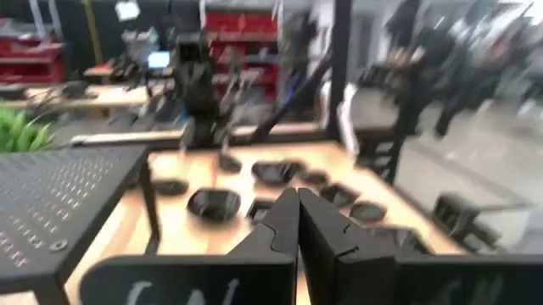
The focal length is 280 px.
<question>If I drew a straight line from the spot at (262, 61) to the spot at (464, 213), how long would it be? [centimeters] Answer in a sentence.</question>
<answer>Taking depth into account, the spot at (262, 61) and the spot at (464, 213) are 426.1 cm apart.</answer>
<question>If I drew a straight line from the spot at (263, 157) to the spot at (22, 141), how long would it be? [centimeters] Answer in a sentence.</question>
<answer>Taking depth into account, the spot at (263, 157) and the spot at (22, 141) are 45.0 cm apart.</answer>
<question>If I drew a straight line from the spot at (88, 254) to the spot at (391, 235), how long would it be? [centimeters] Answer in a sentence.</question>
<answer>Taking depth into account, the spot at (88, 254) and the spot at (391, 235) are 39.9 cm apart.</answer>
